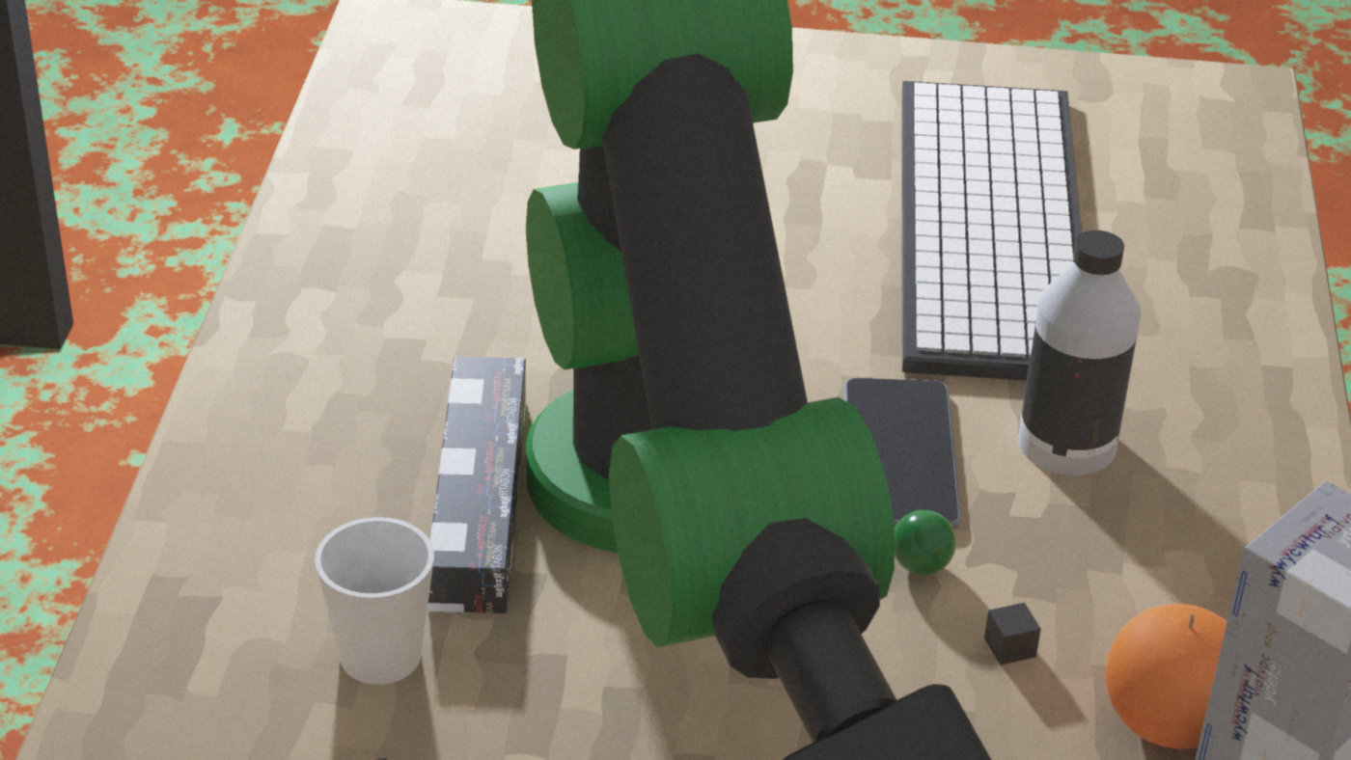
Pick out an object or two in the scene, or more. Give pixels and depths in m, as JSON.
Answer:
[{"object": "phone", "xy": [911, 442], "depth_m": 1.633}, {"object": "ball", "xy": [923, 542], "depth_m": 1.520}]

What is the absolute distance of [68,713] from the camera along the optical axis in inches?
56.46

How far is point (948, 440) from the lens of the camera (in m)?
1.64

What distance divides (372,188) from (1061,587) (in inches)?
24.43

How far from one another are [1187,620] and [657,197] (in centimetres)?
39.0

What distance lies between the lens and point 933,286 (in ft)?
5.75

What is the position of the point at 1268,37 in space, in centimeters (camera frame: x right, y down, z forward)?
(77.3, -44.7, 327.4)

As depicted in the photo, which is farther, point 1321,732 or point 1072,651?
point 1072,651

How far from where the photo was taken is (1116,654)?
4.654 ft

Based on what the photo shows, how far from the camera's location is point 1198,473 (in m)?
1.63

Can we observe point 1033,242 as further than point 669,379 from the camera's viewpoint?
Yes

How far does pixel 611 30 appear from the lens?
131.9 centimetres

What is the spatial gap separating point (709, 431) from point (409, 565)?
280 millimetres

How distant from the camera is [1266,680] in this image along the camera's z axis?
1.31m

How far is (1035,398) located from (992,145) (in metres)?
0.35

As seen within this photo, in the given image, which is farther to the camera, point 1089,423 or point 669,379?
point 1089,423

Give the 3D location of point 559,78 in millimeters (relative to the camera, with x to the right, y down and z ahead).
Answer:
(-64, -165, 1371)

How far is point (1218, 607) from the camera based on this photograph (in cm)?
153.1
